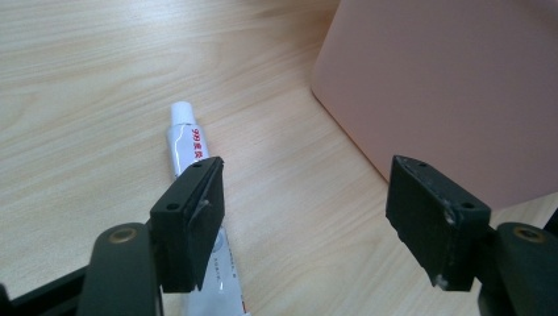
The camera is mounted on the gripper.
1. Which one is closer to the lens, the pink box wall at 449,86 or the white tube at 191,148, in this image?
the pink box wall
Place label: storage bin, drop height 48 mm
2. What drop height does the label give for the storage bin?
48 mm
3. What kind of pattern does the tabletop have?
It has a pale wood-grain pattern.
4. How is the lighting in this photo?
The lighting is soft, with a brighter patch on the surface toward the upper left.
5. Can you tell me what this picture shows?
A black two-fingered gripper hovers over a light wooden surface, with a white tube with red lettering on the left and a plain pinkish box-like object on the right.
6. Need depth of the spot at 548,157 from the camera.
about 0.117 meters
